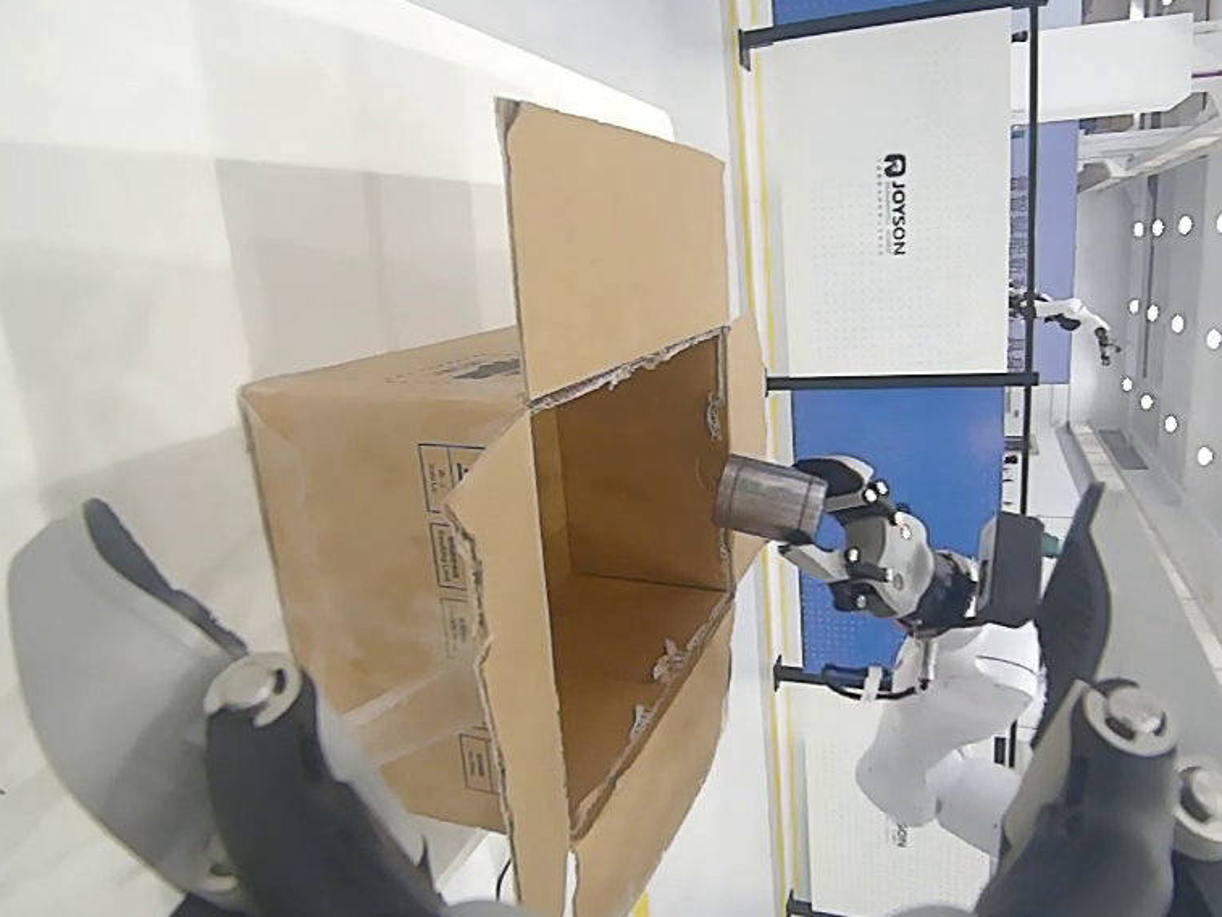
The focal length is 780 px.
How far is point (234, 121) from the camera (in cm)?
36.1
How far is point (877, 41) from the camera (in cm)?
299.1
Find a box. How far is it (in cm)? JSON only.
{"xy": [504, 559], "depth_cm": 31.9}
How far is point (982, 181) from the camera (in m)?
2.982
